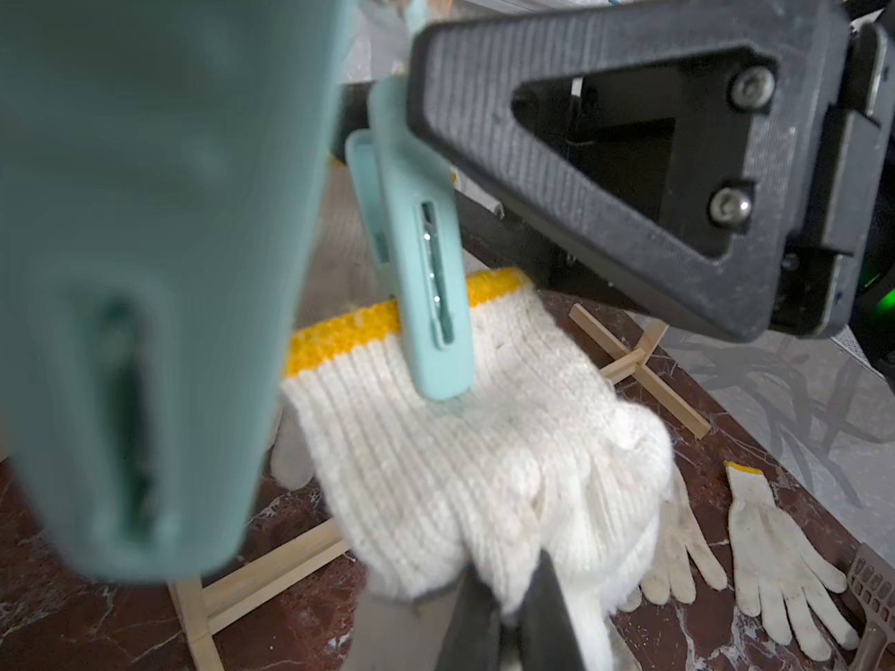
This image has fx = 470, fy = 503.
<question>Along the viewing direction, how far away is the teal clip at (425,292) (millimetres)?</question>
<answer>approximately 88 mm</answer>
<question>If you want to line up with the teal clip at (425,292), is it a left or a right move?</question>
<answer>left</answer>
<question>In the gripper's frame of reference, is the teal clip at (425,292) up or down from the jaws' axis, and how much (millimetres)?</question>
<answer>51 mm up</answer>
